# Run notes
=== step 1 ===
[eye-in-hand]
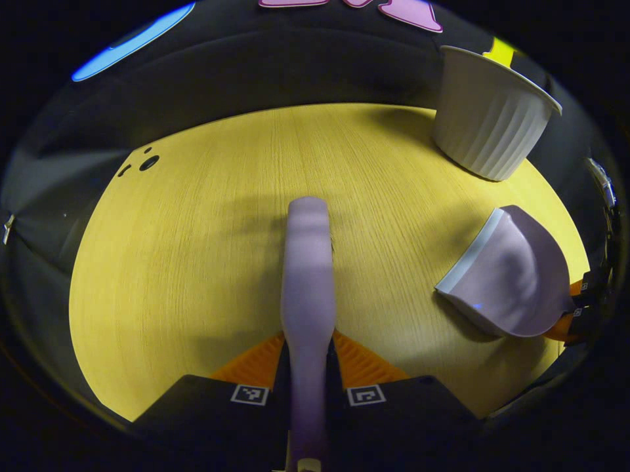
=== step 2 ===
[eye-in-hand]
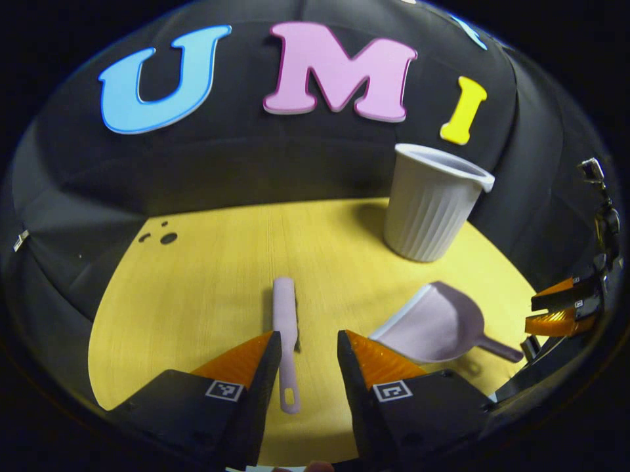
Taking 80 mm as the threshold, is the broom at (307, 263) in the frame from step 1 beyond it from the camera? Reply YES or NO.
YES
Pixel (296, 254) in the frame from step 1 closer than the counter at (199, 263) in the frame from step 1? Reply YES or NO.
YES
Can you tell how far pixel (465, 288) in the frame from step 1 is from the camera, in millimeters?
181 mm
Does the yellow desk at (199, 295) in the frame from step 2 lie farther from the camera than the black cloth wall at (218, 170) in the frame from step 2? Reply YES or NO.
NO
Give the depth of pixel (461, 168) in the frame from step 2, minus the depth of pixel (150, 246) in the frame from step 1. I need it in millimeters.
165 mm
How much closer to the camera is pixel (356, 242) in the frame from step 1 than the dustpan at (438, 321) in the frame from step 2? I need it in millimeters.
84 mm
